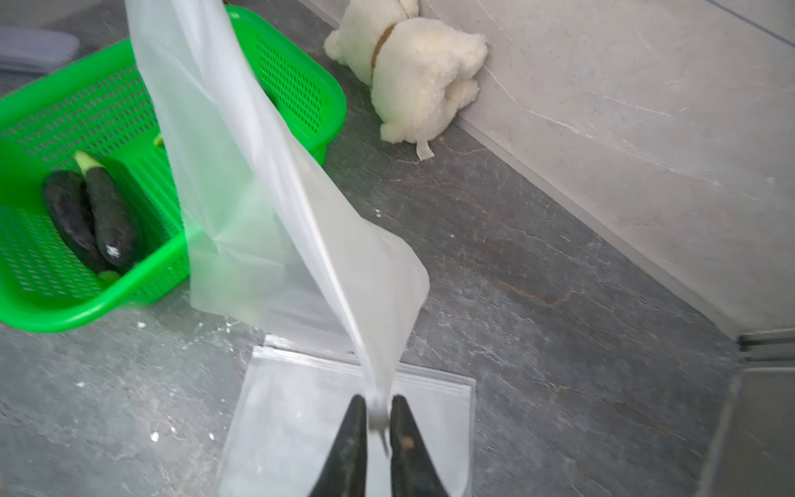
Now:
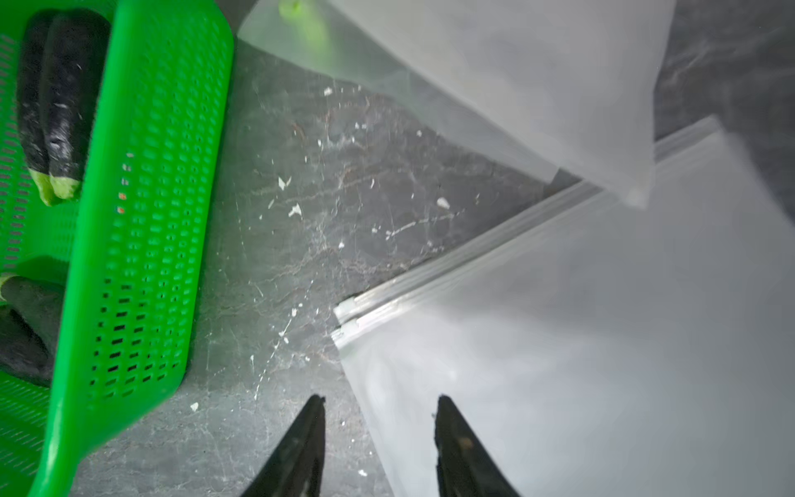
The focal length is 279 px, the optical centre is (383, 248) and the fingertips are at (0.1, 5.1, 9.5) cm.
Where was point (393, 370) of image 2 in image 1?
[271, 389]
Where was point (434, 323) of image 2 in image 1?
[309, 380]
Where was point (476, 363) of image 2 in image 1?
[314, 417]
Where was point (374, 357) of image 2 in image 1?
[267, 375]
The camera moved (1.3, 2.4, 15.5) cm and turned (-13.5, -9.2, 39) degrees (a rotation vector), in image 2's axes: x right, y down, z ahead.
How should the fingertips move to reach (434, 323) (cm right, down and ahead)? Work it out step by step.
In image 1: (309, 380)
Lens distortion: small, but non-square pixels can throw off triangulation
Depth by eye ≈ 18.0 cm
Right of the camera ≈ 3.3 cm
Down from the camera ≈ 4.5 cm
Offset = (right, down, depth) − fingertips = (3.3, 4.5, 18.0) − (0.1, 5.1, 9.5) = (3.2, -0.6, 8.5) cm
Would the fingertips close on that exact spot? no
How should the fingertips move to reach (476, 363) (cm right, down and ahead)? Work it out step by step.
In image 1: (314, 417)
Lens distortion: small, but non-square pixels can throw off triangulation
Depth by eye ≈ 17.1 cm
Right of the camera ≈ 5.8 cm
Down from the camera ≈ 6.6 cm
Offset = (right, down, depth) − fingertips = (5.8, 6.6, 17.1) − (0.1, 5.1, 9.5) = (5.7, 1.5, 7.6) cm
Would the fingertips close on that exact spot? no
